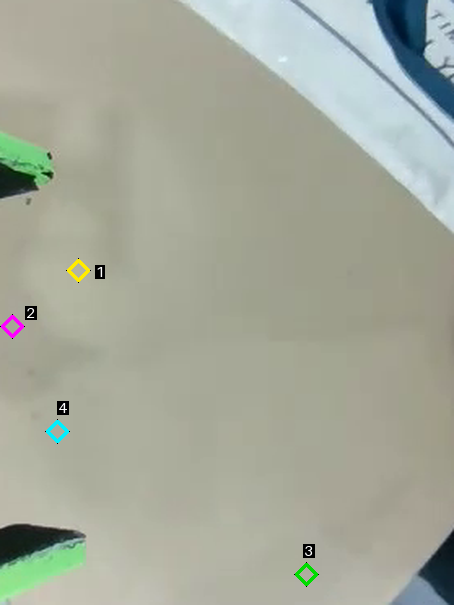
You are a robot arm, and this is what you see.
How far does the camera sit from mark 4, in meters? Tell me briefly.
It's 0.316 m away.
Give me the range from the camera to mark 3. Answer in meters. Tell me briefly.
The camera is 0.383 m from mark 3.
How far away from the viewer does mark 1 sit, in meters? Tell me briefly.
0.301 m or so.
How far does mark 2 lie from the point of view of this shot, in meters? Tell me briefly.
0.298 m, roughly.
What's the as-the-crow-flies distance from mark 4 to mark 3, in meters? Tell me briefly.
approx 0.204 m
